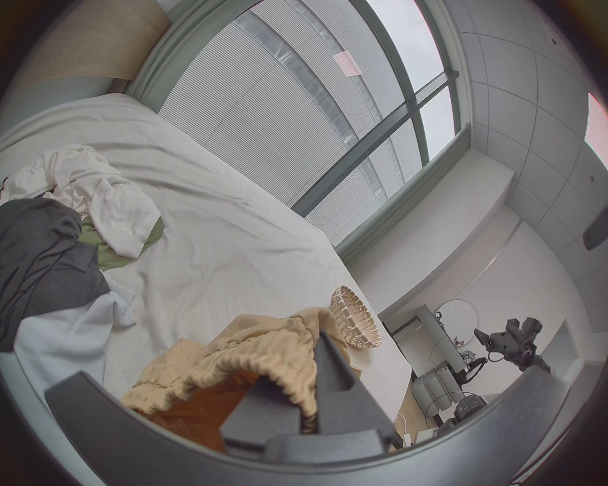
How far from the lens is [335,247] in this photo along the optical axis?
1.96 metres

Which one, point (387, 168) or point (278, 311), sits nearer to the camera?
point (278, 311)

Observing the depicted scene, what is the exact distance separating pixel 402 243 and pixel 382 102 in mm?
1573

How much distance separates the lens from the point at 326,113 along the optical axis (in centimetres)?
106.4

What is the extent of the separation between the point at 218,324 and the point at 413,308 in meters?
2.61

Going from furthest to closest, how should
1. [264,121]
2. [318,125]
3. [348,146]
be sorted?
[348,146]
[318,125]
[264,121]

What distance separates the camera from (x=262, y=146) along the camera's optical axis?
107.5 cm

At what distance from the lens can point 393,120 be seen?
117.3cm

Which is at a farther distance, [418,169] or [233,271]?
[418,169]

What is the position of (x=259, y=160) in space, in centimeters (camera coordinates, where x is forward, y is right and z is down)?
(113.8, -32.8, -62.0)

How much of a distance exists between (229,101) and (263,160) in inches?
19.17

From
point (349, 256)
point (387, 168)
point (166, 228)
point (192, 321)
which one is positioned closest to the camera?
point (192, 321)

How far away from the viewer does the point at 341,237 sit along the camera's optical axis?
196.9 centimetres

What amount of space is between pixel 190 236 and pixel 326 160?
4.349 feet

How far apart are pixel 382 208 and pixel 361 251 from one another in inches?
22.79

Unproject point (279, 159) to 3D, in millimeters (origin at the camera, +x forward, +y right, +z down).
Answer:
(1191, -186, -654)

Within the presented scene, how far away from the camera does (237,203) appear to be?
2.111ft

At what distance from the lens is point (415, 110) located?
1.11 meters

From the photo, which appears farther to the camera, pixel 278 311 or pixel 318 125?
pixel 318 125

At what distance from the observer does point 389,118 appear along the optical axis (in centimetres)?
119.3

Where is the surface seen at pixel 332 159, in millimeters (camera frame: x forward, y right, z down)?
(1370, 264, -748)

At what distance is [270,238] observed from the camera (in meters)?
0.66

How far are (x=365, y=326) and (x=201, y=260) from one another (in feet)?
2.24
